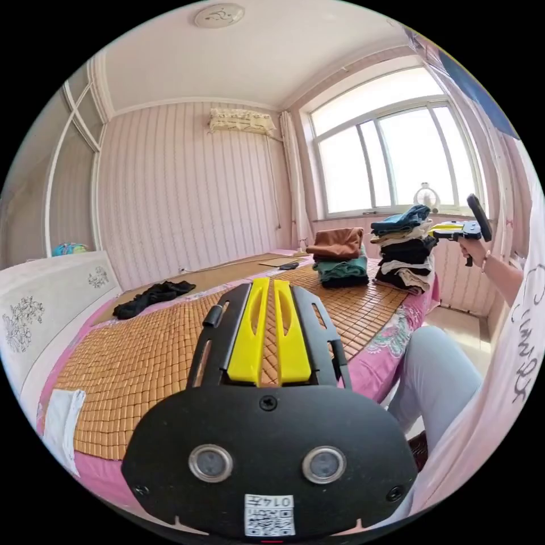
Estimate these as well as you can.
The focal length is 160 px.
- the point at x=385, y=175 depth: 70 inches
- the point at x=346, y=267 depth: 37 inches
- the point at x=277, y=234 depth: 124 inches
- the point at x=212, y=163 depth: 87 inches
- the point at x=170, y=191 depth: 78 inches
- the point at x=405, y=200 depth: 67 inches
